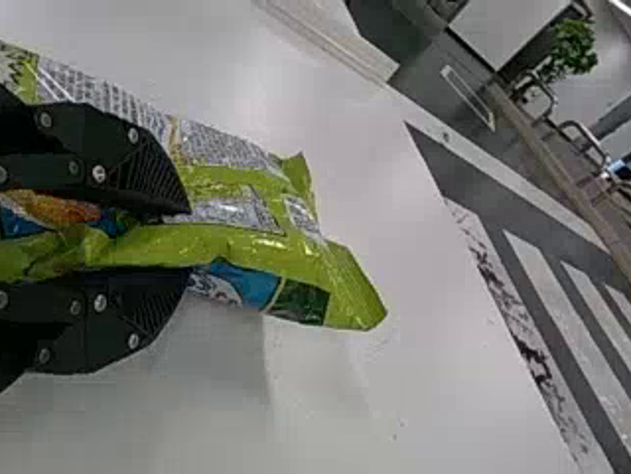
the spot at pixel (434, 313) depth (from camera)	0.379 m
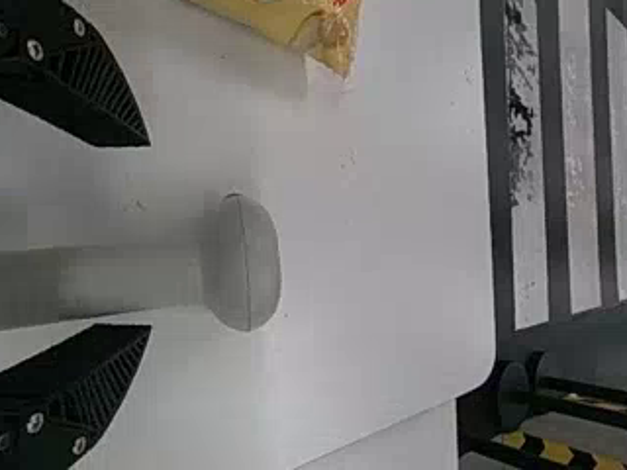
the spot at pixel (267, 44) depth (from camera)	0.286 m
